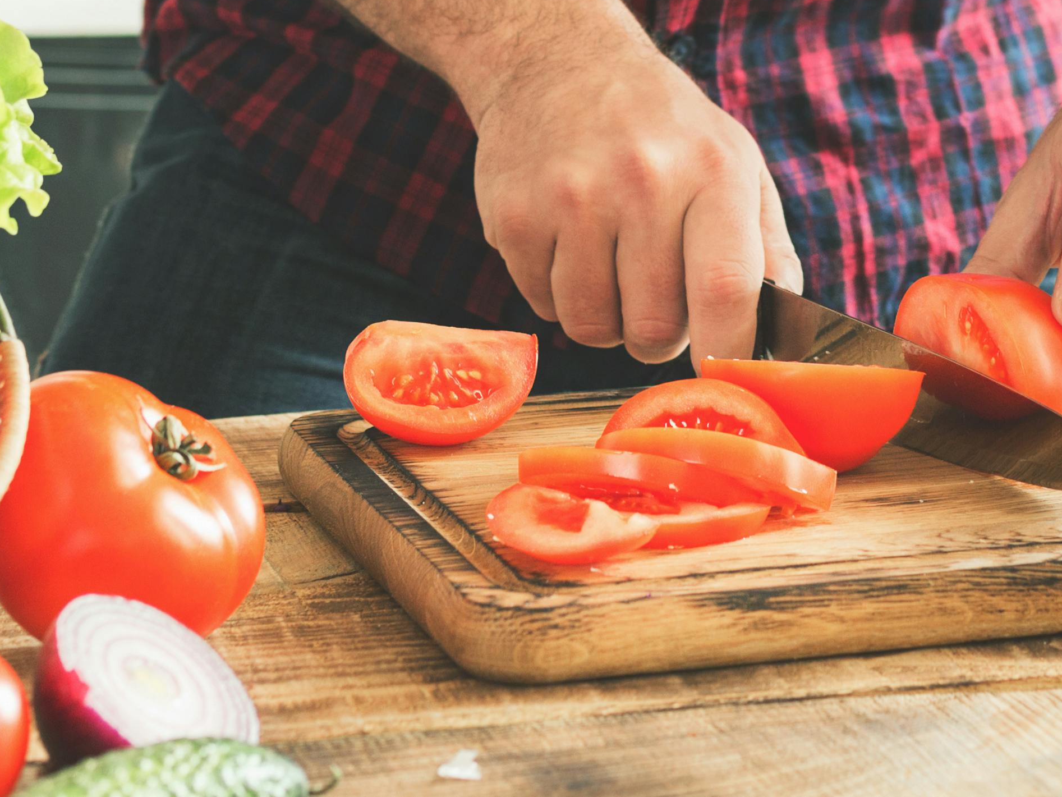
the red onion half at <130, 681> long side - 6.4cm.
the red onion half at <130, 681> vs the chef's knife at <936, 417> nearer - The red onion half.
width (the whole red tomato at <122, 509>) - 8.5cm.
spatial distance the whole red tomato at <122, 509> to the chef's knife at <936, 417> - 37.2cm.
